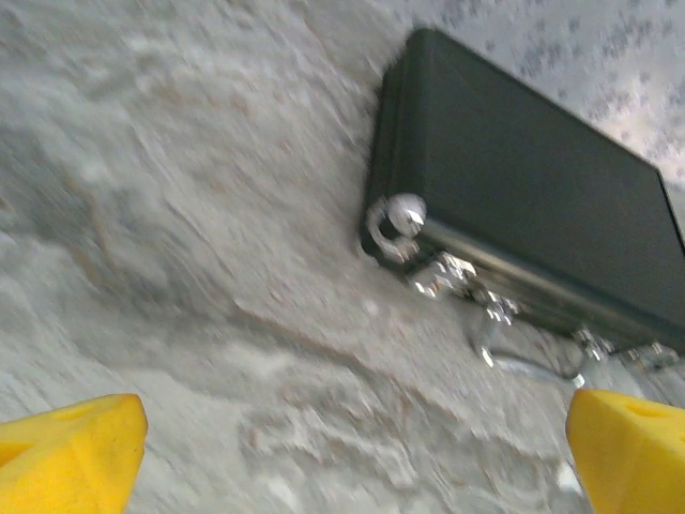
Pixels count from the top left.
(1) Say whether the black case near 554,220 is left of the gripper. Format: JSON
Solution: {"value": false}
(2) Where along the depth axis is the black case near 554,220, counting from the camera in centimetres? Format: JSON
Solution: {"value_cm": 29.3}
